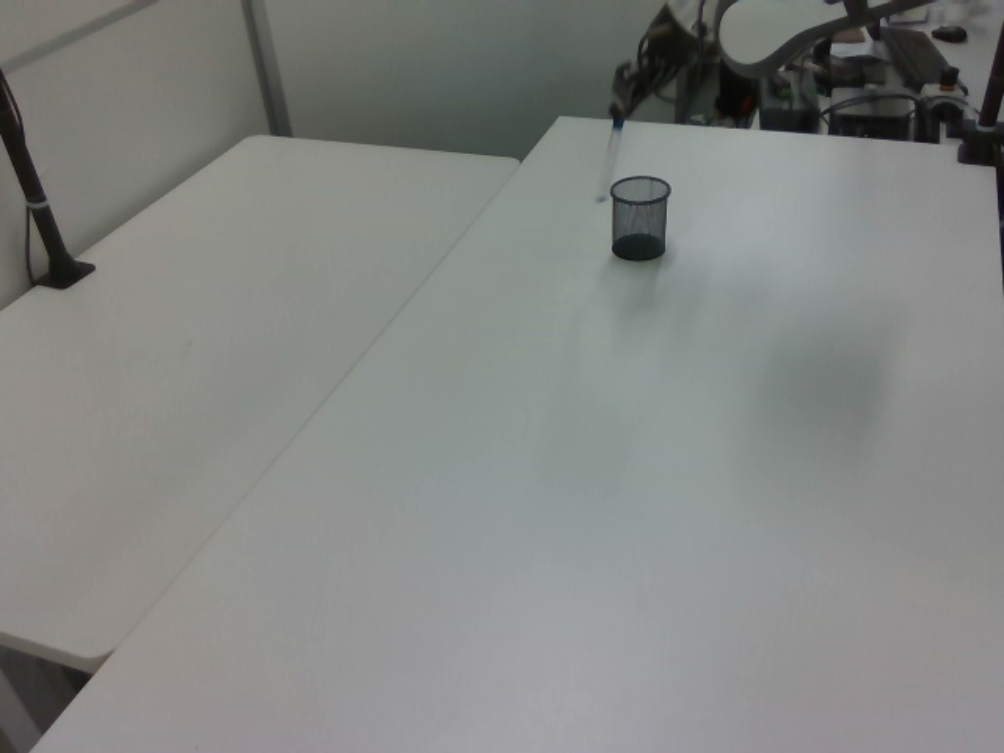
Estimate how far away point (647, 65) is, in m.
1.21
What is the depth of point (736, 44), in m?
1.01
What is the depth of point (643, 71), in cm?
120.9
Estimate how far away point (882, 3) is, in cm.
92.8
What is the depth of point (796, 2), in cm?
96.8
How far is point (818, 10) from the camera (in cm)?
96.0
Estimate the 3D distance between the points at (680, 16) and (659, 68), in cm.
9.3
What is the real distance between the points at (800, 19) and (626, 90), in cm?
28.6
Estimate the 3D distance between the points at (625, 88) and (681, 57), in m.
0.08
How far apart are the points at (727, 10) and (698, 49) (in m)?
0.16
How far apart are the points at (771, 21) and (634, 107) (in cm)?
33.5
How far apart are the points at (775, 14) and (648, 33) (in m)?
0.24
